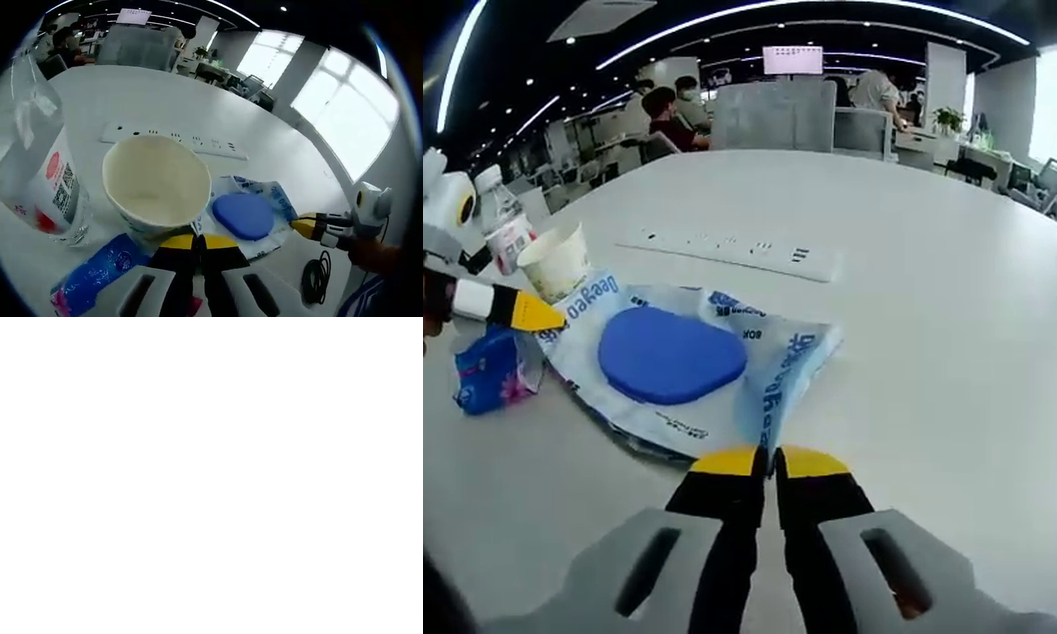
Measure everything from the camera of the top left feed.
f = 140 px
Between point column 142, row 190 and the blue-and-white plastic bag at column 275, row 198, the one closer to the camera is point column 142, row 190.
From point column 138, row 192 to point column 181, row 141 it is 13.9 cm.
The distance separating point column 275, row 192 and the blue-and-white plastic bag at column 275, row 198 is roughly 1.0 cm.
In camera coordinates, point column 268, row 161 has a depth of 30.6 cm.
